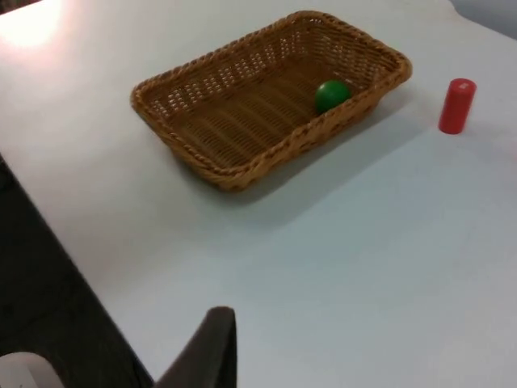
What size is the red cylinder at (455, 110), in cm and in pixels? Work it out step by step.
True span ≈ 6.5 cm
Edges: (448, 134), (465, 79)
Span in pixels = √((465 − 448)² + (134 − 79)²) = 58 px
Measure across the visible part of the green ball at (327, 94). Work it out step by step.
True span ≈ 3.9 cm
Edges: (315, 101), (345, 86)
Span in pixels = √((345 − 315)² + (101 − 86)²) = 34 px
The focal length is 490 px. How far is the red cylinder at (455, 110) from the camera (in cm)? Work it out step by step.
Distance = focal length × true span / span in pixels = 490 × 6.5 / 58 = 54.9 cm
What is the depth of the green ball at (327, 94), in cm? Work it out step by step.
Distance = focal length × true span / span in pixels = 490 × 3.9 / 34 = 56.2 cm
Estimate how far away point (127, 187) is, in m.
0.55
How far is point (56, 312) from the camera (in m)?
1.34
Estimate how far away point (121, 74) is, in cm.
70.0
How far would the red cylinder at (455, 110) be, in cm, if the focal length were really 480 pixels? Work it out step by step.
Distance = focal length × true span / span in pixels = 480 × 6.5 / 58 = 53.8 cm
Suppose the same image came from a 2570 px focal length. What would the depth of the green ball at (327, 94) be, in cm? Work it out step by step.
Distance = focal length × true span / span in pixels = 2570 × 3.9 / 34 = 294.8 cm
